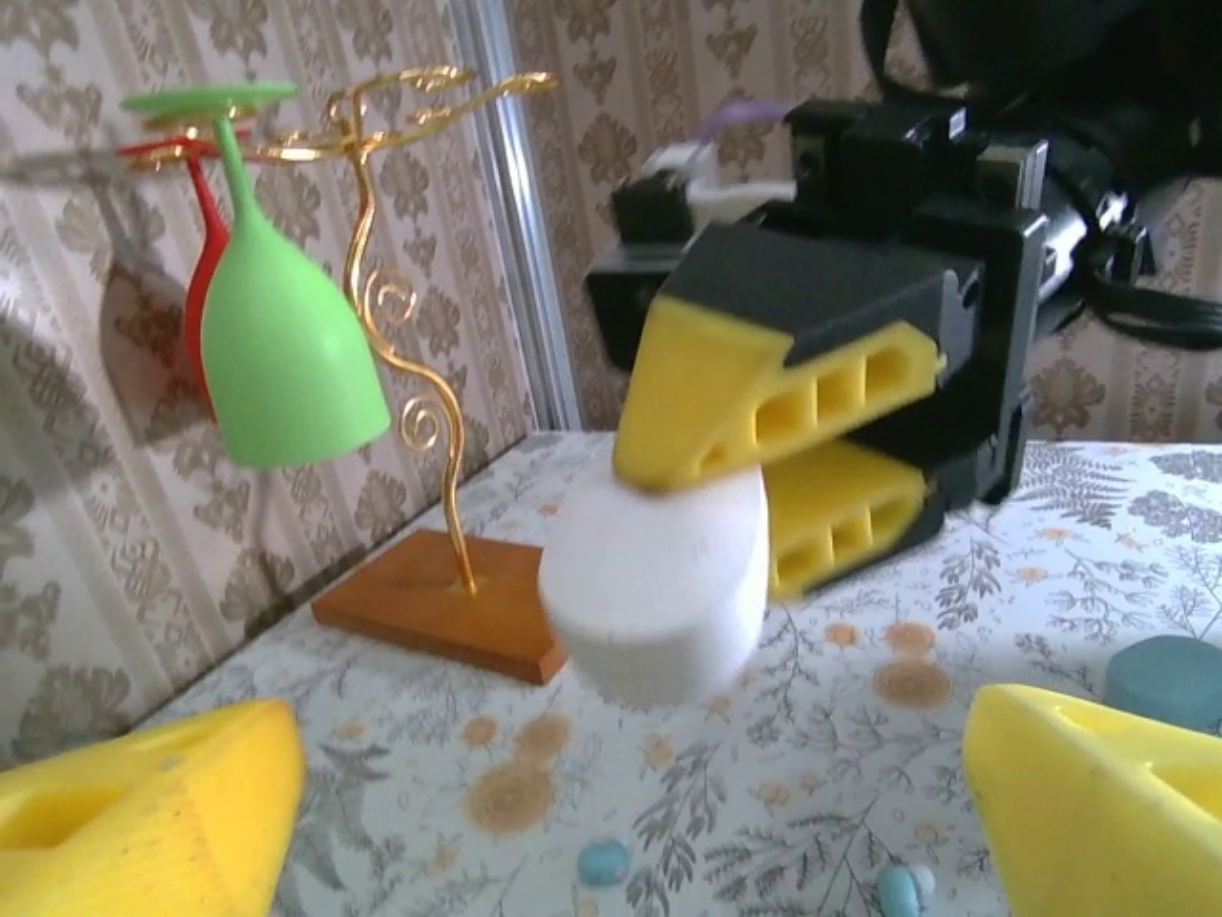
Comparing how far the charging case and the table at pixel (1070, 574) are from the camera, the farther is the table.
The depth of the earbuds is 0.32 m.
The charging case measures 0.04 m across.
